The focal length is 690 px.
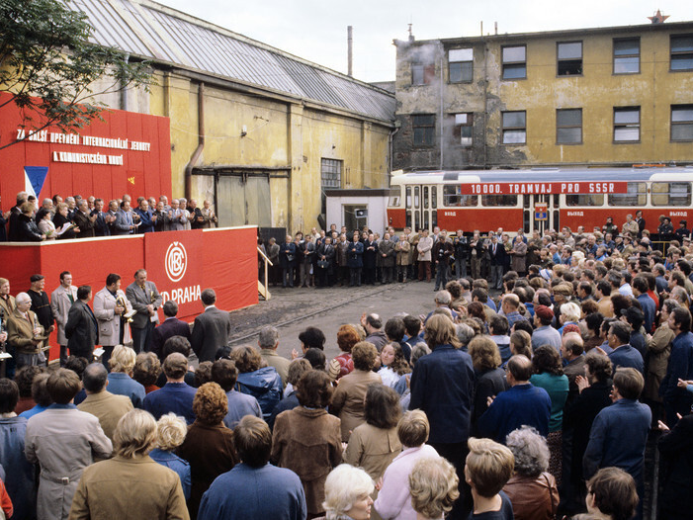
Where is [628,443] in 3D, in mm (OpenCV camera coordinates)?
(2200, 1432, 5318)

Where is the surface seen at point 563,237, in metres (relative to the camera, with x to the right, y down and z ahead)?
(6.67, -0.68, 20.95)

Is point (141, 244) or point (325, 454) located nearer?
point (325, 454)

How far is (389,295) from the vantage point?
20.6 meters

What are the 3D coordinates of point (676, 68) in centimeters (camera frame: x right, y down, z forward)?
(1550, -898, 3191)

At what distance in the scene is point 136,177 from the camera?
18.1 metres

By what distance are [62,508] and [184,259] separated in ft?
36.1

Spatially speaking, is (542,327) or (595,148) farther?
(595,148)

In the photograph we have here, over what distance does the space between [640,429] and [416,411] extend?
2009mm

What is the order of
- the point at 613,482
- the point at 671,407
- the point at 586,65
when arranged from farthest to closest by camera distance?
1. the point at 586,65
2. the point at 671,407
3. the point at 613,482

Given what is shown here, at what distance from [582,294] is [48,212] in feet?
32.1

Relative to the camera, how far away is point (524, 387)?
5.63m

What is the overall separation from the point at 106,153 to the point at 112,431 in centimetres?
1276

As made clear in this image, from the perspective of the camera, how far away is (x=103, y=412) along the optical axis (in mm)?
5530

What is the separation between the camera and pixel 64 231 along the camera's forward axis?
13447 millimetres

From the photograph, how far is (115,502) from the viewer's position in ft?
13.3

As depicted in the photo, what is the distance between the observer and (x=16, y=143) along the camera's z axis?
567 inches

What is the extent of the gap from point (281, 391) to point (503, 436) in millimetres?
2160

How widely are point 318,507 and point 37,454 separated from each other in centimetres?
211

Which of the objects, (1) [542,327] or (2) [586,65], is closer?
(1) [542,327]

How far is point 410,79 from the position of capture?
3611cm

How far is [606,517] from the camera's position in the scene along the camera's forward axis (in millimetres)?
3630

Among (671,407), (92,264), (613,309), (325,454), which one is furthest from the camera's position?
(92,264)
